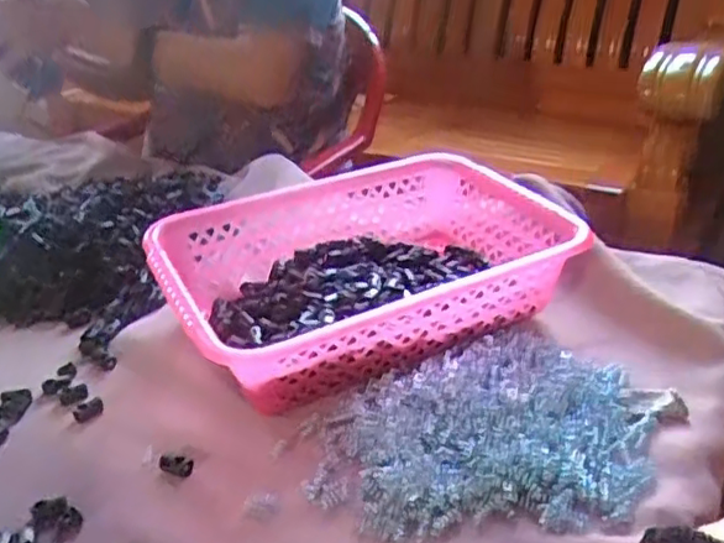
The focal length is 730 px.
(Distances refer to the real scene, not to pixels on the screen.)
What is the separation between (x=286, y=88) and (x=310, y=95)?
1.78 inches

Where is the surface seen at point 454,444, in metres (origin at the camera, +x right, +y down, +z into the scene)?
(0.056, 0.105, 0.442)

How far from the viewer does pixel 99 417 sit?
50.6 centimetres

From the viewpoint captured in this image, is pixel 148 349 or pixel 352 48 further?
pixel 352 48

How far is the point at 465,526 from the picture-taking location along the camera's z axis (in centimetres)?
40.8

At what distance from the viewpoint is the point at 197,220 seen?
605mm

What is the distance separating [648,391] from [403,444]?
0.181 metres

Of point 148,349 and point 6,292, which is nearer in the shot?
point 148,349

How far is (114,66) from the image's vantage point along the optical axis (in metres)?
1.039

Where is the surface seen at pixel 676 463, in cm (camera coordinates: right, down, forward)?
(19.3, 11.7, 44.4)

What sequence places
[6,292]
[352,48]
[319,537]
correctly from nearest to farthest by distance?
[319,537] → [6,292] → [352,48]

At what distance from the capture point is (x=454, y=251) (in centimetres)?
66.5

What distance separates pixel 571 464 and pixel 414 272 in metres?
0.241

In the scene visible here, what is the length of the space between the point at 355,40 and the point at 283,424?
84.1cm

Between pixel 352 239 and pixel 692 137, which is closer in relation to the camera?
pixel 352 239

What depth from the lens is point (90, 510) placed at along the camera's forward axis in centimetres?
43.0

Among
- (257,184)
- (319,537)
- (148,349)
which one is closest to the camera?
(319,537)

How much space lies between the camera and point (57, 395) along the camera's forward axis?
0.530 m

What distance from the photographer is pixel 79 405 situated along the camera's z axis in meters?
0.517

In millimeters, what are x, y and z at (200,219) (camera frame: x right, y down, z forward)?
(-135, -43, 607)

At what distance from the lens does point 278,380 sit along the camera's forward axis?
1.548 feet

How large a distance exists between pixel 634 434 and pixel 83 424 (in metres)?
0.366

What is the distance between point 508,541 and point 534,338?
18.9 centimetres
